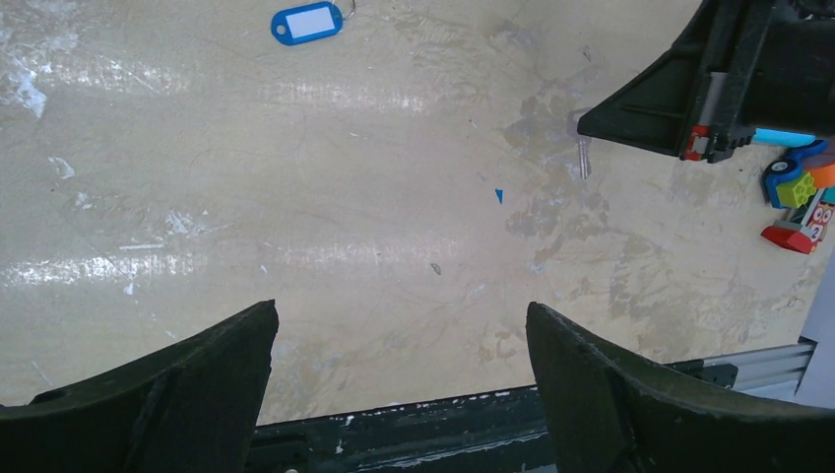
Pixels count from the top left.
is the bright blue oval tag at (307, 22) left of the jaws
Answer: Yep.
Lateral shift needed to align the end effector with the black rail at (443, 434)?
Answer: 1.1 inches to the right.
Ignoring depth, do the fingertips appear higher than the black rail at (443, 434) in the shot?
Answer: Yep.
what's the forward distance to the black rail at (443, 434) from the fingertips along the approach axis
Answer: 2.4 inches.
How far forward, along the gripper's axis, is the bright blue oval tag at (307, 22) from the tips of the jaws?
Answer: 8.8 inches.
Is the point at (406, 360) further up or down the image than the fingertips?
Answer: Down.
